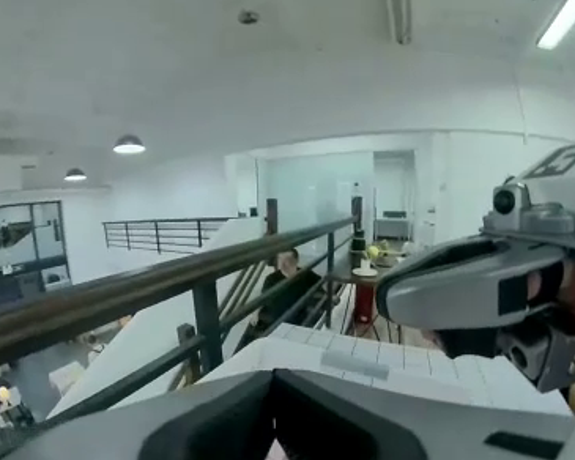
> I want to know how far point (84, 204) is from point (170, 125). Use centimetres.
Roughly 395.3 cm.
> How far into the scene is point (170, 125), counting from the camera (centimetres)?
Roughly 432.0 cm.
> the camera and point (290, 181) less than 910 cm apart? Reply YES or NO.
YES.
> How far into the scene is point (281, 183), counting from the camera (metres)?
Roughly 5.572 m.
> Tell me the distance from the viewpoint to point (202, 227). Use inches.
Roughly 188.7 in.
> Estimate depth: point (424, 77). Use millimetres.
Roughly 2648 mm.
